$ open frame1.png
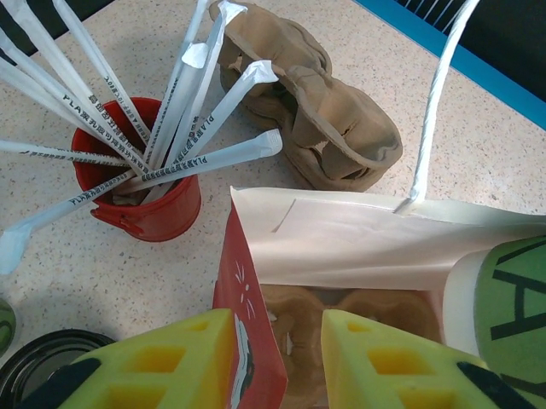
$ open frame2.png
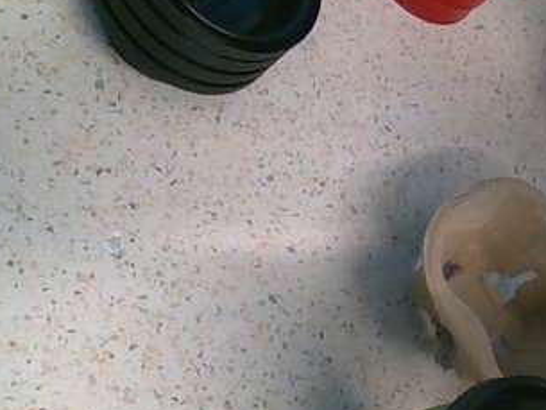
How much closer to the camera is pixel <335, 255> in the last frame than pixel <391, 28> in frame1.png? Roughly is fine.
0.18 m
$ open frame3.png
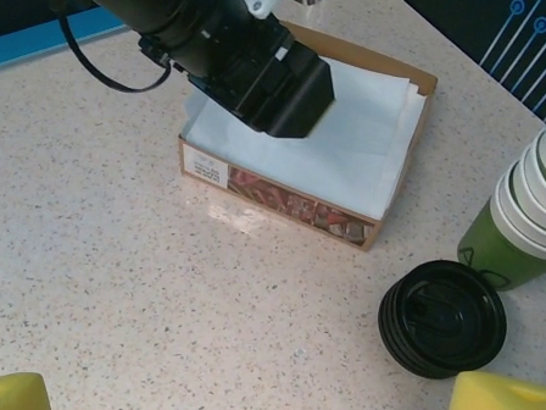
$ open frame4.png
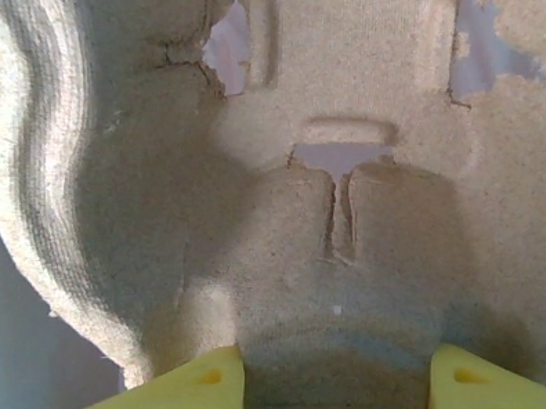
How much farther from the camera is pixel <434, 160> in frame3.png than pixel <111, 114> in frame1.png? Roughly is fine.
0.28 m
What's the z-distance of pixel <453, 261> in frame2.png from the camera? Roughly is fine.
0.35 m
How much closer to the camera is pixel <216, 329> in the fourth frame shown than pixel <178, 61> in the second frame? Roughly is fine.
0.19 m
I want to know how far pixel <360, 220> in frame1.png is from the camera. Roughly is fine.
0.12 m
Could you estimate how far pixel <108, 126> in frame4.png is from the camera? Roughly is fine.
0.08 m
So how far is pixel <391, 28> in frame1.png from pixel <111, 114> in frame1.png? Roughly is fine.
0.45 m
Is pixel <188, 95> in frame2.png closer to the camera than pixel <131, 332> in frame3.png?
Yep
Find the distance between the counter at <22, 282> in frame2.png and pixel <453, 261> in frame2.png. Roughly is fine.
0.21 m
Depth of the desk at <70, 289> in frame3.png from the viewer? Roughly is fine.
0.42 m
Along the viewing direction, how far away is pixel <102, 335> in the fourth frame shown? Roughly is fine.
0.09 m
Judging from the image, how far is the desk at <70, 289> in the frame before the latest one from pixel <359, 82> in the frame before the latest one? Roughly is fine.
0.38 m
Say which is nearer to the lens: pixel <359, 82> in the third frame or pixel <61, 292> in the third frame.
Pixel <61, 292> in the third frame
